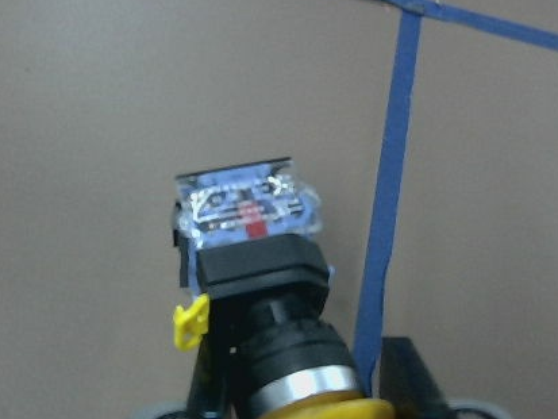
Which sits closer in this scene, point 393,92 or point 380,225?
point 380,225

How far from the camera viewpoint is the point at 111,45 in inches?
10.15

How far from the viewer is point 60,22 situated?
0.258m

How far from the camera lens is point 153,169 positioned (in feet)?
0.788

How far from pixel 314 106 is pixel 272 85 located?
0.019 metres

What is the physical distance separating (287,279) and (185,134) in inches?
4.70

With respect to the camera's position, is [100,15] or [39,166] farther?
[100,15]

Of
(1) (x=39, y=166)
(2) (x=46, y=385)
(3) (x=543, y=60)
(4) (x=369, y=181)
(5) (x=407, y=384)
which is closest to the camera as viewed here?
(5) (x=407, y=384)

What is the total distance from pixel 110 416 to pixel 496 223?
0.164 m

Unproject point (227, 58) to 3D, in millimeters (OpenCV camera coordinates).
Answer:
(-21, -63, 264)

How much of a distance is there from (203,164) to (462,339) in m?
0.118

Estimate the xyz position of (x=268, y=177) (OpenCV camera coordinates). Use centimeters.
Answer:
(-0.3, -0.8, 16.4)

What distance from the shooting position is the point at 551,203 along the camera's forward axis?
0.868 ft

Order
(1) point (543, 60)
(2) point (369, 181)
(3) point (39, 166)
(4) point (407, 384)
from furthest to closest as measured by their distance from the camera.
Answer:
(1) point (543, 60) > (2) point (369, 181) > (3) point (39, 166) > (4) point (407, 384)

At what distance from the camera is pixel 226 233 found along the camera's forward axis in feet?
0.498

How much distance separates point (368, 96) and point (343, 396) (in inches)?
6.49

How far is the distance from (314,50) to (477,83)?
74mm

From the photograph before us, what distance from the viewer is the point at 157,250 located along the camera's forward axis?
0.750 ft

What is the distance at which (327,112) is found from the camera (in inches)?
10.34

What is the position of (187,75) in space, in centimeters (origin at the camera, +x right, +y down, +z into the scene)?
(-3.8, -5.5, 25.8)

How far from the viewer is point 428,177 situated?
0.259m

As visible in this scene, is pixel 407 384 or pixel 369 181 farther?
pixel 369 181

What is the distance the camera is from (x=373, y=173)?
0.838 feet
